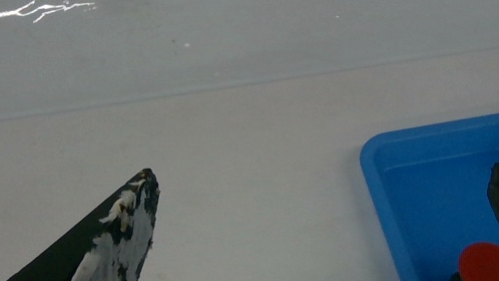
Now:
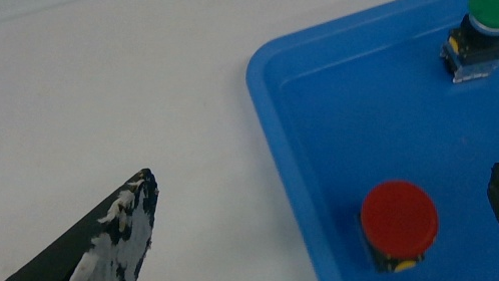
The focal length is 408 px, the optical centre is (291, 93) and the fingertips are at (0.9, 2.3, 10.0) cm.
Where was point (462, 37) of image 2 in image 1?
out of view
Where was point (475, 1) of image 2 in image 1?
out of view
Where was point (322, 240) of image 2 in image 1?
out of view
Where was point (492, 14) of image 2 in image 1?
out of view
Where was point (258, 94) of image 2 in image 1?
[369, 174]
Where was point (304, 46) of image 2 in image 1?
[407, 141]
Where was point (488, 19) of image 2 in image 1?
out of view
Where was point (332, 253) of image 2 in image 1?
out of view
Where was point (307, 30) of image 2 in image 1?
[408, 130]
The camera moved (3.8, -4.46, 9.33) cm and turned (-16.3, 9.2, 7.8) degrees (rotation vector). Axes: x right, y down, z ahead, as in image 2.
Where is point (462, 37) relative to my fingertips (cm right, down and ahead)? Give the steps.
Match in image 1: out of view, so can't triangulate
Estimated depth ≈ 30.4 cm
Right of the camera = (x - centre x) × depth / focal length = (462 - 291) × 30.4 / 408 = 12.7 cm
Down from the camera = (y - centre y) × depth / focal length = (37 - 93) × 30.4 / 408 = -4.2 cm
Offset = (right, down, depth) - fingertips = (12.7, -4.2, 30.4) - (0.9, 2.3, 10.0) = (11.8, -6.5, 20.4) cm
Would the fingertips close on that exact spot? no
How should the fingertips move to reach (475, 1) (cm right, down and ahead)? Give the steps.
Match in image 1: out of view, so can't triangulate
Estimated depth ≈ 27.8 cm
Right of the camera = (x - centre x) × depth / focal length = (475 - 291) × 27.8 / 408 = 12.5 cm
Down from the camera = (y - centre y) × depth / focal length = (1 - 93) × 27.8 / 408 = -6.3 cm
Offset = (right, down, depth) - fingertips = (12.5, -6.3, 27.8) - (0.9, 2.3, 10.0) = (11.6, -8.6, 17.8) cm
Would the fingertips close on that exact spot? no
